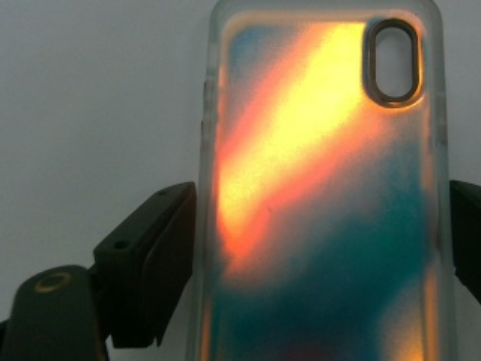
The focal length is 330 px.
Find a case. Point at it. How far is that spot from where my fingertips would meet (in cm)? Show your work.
Where the fingertips would meet: at (316, 202), depth ≈ 11.4 cm
Case: at (323, 187), depth ≈ 9.0 cm
Ahead = object depth - fingertip depth = 9.0 - 11.4 = -2.4 cm
Right of the fingertips ≈ 0.0 cm
Down from the fingertips ≈ -0.6 cm
Distance = √(ahead² + right² + down²) = √((-2.4)² + 0.0² + (-0.6)²) = 2.5 cm
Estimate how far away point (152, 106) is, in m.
0.114
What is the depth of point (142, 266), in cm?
6.6
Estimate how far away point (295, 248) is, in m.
0.089
